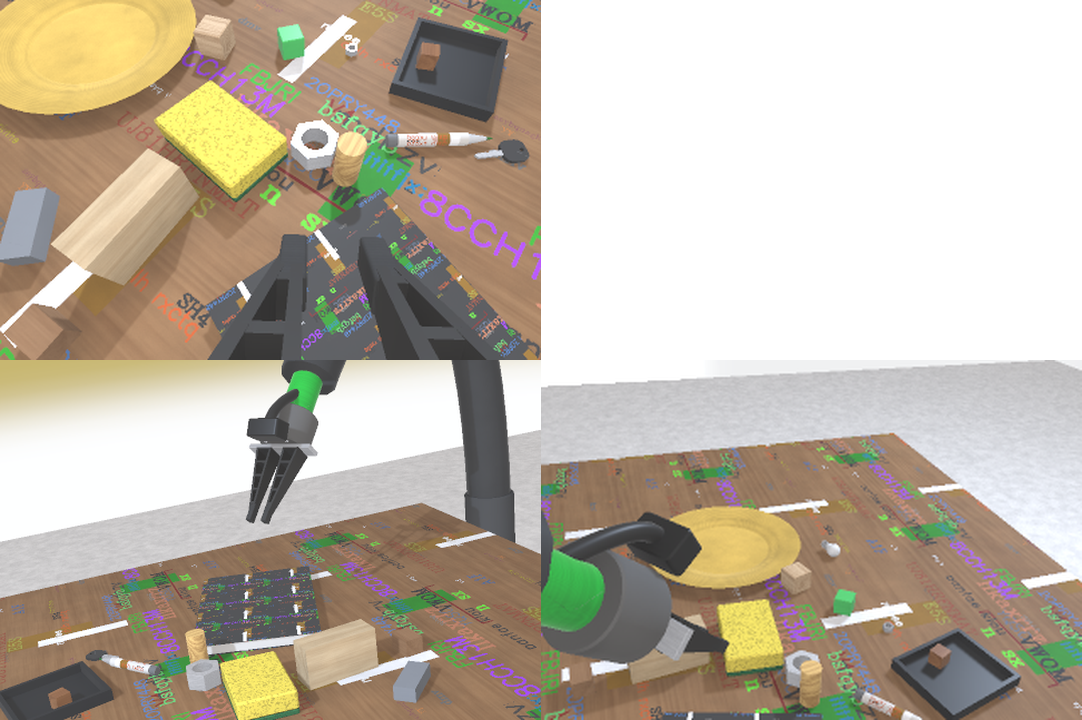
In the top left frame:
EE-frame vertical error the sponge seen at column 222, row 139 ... 0.7 centimetres up
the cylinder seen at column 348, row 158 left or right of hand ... Right
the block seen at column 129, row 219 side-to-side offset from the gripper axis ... 12.9 centimetres left
